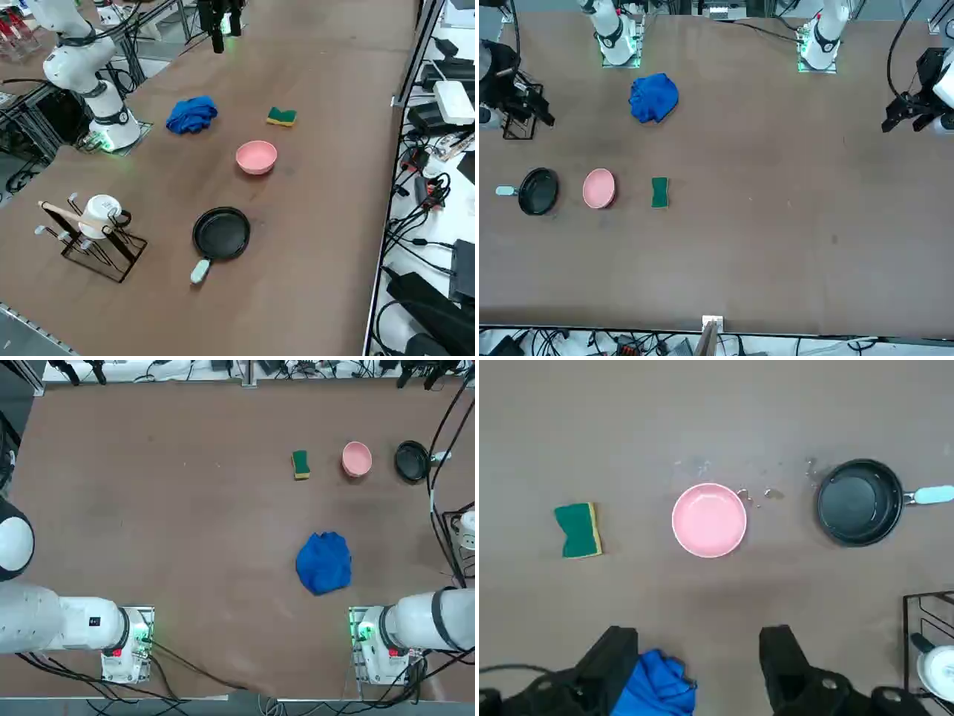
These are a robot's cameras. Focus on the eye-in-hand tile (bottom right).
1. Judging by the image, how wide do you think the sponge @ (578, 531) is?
Approximately 6.2 centimetres
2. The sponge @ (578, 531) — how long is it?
Approximately 10.5 centimetres
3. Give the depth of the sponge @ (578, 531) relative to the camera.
Approximately 55.2 centimetres
